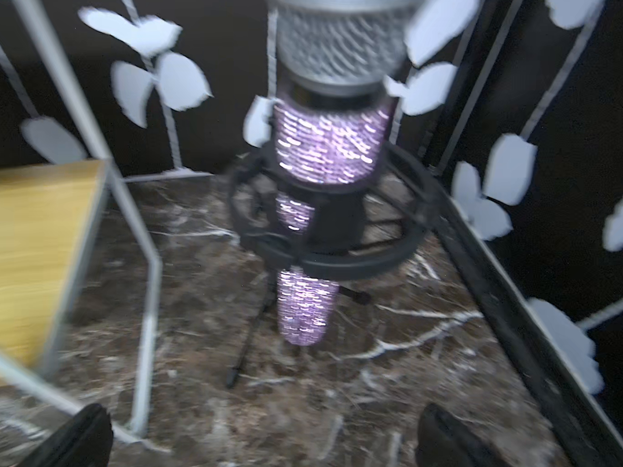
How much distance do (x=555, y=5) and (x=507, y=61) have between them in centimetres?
7.0

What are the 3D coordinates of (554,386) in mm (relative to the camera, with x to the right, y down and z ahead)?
(250, 151, 370)

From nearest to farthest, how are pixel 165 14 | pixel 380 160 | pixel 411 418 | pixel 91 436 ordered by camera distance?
pixel 91 436 < pixel 380 160 < pixel 411 418 < pixel 165 14

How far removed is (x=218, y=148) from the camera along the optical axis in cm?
51.6

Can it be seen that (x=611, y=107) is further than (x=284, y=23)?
Yes

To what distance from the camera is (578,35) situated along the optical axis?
402mm

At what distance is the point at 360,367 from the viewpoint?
1.114ft

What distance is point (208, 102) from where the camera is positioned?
0.459 meters

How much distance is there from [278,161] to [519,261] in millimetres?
464

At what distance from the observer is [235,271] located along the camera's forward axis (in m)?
0.398

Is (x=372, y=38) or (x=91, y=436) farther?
(x=372, y=38)

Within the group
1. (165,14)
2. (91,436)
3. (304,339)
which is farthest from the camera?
(165,14)

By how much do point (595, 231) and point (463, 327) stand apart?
0.558ft

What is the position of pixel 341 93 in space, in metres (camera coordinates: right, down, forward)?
(0.009, -0.042, 0.103)

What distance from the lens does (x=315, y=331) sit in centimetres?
23.0

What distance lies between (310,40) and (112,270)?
0.404m

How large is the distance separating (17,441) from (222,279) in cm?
25.2

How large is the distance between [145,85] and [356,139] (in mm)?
441

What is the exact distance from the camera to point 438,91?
0.540 metres

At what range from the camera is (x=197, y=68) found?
0.422m

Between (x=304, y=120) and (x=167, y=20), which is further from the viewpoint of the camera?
(x=167, y=20)

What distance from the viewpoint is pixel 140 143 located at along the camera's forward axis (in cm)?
47.7

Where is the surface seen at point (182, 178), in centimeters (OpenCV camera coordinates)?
(-23.0, -9.1, 51.1)
